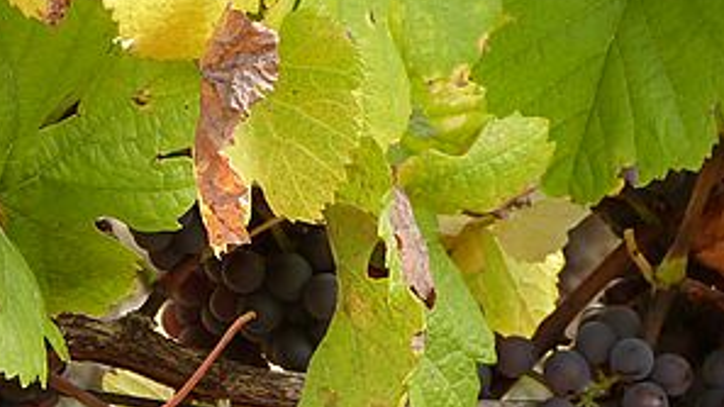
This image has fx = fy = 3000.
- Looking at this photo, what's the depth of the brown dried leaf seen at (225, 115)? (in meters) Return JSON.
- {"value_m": 0.912}
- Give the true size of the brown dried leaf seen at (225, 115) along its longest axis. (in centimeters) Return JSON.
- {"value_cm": 7.3}
